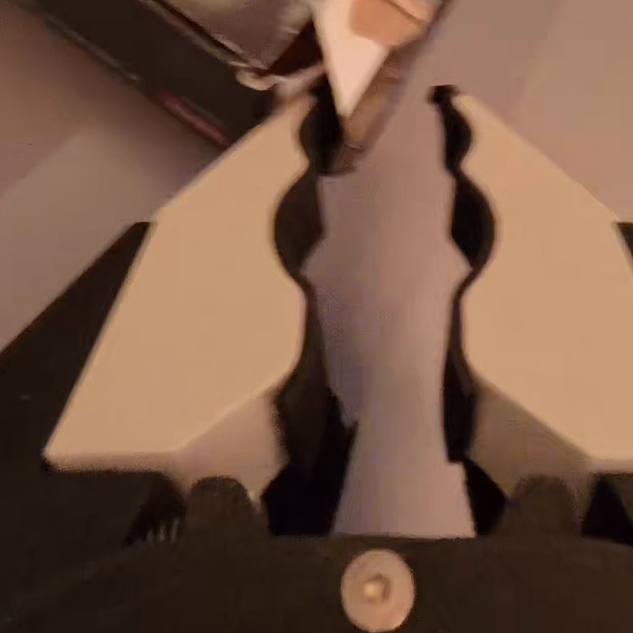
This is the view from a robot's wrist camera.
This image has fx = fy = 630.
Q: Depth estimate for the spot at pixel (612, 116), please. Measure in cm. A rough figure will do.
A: I'd say 19 cm.
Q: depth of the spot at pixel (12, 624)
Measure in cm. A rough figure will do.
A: I'd say 6 cm.
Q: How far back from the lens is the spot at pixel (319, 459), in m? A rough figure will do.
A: The camera is 0.18 m from the spot at pixel (319, 459).
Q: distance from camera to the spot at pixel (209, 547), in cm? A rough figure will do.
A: 6 cm from the camera.
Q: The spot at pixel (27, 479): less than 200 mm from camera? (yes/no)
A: Yes.
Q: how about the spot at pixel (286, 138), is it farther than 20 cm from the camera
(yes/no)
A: No.
